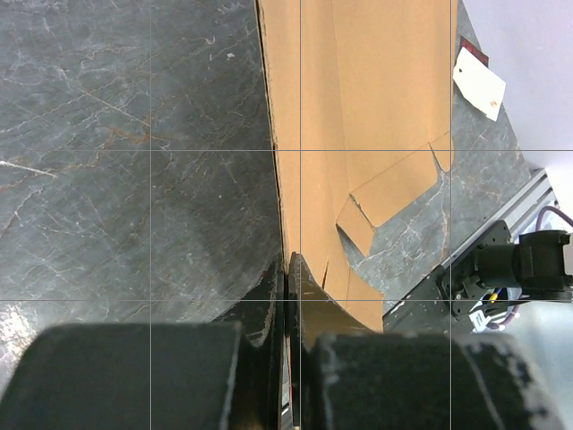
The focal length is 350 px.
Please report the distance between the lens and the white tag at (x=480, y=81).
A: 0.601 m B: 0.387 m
A: 0.601 m
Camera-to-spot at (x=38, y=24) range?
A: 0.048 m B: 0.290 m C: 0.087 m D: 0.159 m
B: 0.290 m
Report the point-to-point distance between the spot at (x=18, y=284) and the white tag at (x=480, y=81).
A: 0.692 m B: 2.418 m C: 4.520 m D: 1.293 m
A: 0.692 m
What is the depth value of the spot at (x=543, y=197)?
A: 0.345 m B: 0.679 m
B: 0.679 m
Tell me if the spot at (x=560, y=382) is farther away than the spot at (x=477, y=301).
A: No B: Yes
B: Yes
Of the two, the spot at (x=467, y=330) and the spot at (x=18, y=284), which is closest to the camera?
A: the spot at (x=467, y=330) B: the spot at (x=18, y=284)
B: the spot at (x=18, y=284)
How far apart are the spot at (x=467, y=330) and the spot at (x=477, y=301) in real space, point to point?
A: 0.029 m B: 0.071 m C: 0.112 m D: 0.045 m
D: 0.045 m
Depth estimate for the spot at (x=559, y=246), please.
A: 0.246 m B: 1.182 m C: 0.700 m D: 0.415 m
D: 0.415 m
